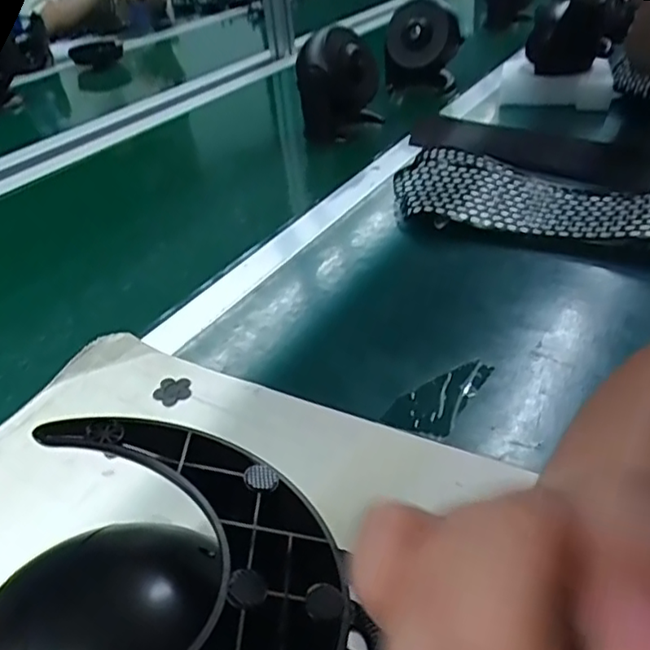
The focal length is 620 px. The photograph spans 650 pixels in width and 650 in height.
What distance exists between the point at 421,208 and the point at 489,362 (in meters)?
0.231

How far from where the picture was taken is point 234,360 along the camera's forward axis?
46.6 centimetres

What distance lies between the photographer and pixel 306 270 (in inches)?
22.17

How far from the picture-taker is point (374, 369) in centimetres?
45.0

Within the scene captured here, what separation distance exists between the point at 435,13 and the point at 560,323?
67.6 cm

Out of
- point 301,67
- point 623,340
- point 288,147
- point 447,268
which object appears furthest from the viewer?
point 288,147

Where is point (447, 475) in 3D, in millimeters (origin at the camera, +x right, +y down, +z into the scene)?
(72, 88, 363)

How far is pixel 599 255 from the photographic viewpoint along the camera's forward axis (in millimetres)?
538

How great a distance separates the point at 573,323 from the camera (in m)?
0.473

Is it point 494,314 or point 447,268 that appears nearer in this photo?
point 494,314

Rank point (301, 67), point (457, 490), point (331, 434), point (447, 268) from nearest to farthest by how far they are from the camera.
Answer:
1. point (457, 490)
2. point (331, 434)
3. point (447, 268)
4. point (301, 67)

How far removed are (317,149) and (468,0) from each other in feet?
5.157

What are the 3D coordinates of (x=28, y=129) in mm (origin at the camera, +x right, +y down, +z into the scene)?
(-700, -461, 1467)

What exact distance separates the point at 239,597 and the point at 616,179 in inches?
24.77

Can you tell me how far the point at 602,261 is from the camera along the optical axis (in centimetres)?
53.2

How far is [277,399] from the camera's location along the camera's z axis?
0.423 metres

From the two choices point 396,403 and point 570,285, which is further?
point 570,285

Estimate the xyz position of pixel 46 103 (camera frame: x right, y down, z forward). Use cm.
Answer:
(-65.9, -52.2, 146.5)

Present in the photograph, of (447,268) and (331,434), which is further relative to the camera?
(447,268)

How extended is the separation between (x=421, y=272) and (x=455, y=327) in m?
0.088

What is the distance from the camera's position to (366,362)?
1.503 feet

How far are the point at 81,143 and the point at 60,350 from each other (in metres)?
1.095

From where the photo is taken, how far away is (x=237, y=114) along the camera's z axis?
1024mm
